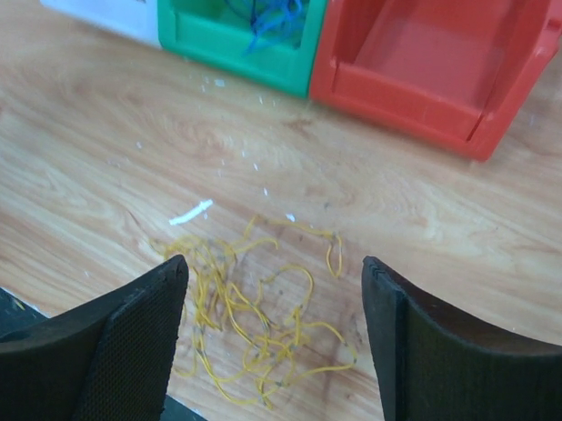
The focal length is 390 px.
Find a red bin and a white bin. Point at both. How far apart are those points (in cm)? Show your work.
Red bin: pixel (429, 65), depth ≈ 28.4 cm
White bin: pixel (126, 17), depth ≈ 28.9 cm
Gap in the image plane ≈ 22.7 cm
Depth gap = 28.9 − 28.4 = 0.5 cm
Distance = √(gap in the image plane² + depth gap²) = √(22.7² + 0.5²) = 22.7 cm
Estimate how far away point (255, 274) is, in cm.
26.0
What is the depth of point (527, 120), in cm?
26.5
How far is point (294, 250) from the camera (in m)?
0.261
